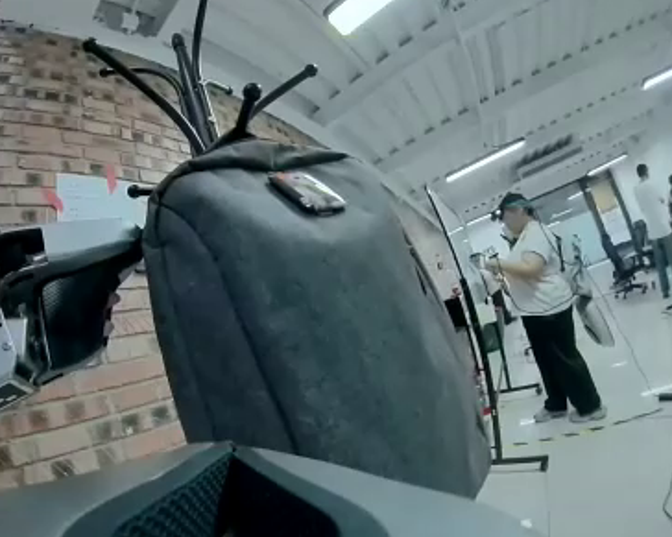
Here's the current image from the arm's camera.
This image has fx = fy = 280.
I'm wondering how far point 98,274 is from the bag @ 296,320. Tell me briefly.
Answer: Best guess: 14.9 centimeters.
Estimate how far from the lens the bag @ 296,320 is. Tell me briefly.
Answer: About 15.8 centimeters from the camera.
how far between point 322,329 and point 248,322
Tell me briefly.
Answer: About 4.3 centimeters.
Can you tell how far point 98,274 is from the camera? Answer in a sentence.
Answer: It's about 15.3 centimeters away.
Please compute the straight-line distance between point 466,139 and point 115,462. Tell me briefly.
Answer: ~423.3 centimeters
Depth of point 322,329 from the viewer? Tell me briefly.
Answer: Roughly 16.2 centimeters from the viewpoint.
